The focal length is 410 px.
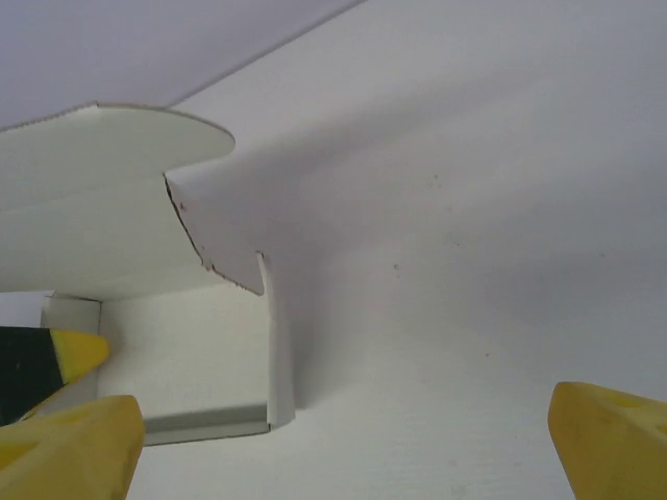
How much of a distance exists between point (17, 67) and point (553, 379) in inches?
27.22

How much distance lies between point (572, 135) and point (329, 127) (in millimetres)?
199

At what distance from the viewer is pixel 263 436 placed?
0.896 ft

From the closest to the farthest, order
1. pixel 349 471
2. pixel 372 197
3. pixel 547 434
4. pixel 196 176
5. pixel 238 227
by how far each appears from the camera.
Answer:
1. pixel 547 434
2. pixel 349 471
3. pixel 372 197
4. pixel 238 227
5. pixel 196 176

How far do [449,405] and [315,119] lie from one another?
281 mm

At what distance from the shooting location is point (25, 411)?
21.6 centimetres

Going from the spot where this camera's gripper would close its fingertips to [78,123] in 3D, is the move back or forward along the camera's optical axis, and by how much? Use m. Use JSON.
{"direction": "forward", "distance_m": 0.039}

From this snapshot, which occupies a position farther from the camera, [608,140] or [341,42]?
[341,42]

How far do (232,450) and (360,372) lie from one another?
0.107 metres

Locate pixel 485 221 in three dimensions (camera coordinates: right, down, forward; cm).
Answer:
(9.6, -1.8, 26.1)

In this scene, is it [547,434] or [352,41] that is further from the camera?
[352,41]

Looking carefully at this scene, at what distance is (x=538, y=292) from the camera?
22.7cm

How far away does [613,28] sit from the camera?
27.6 centimetres

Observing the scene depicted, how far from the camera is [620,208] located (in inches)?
8.86

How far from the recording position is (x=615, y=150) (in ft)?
0.787

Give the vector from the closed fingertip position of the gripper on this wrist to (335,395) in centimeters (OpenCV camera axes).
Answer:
(-0.1, 5.7, 16.6)

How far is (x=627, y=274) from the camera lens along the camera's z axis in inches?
8.25

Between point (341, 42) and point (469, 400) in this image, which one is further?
point (341, 42)

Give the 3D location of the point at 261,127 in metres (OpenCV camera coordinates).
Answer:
(-0.079, -0.129, 0.429)

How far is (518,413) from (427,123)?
0.216 metres

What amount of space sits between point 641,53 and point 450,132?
0.125 m

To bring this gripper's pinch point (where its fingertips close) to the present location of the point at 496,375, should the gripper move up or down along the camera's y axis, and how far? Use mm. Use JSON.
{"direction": "down", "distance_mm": 33}

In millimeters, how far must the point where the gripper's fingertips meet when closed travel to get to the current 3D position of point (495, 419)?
152

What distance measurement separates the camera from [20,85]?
55.5cm

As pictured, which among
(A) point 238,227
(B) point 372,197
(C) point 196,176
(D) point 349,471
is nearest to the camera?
(D) point 349,471

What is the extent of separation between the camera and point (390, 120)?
0.341 meters

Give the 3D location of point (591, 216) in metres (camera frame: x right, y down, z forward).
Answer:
(0.146, -0.019, 0.231)
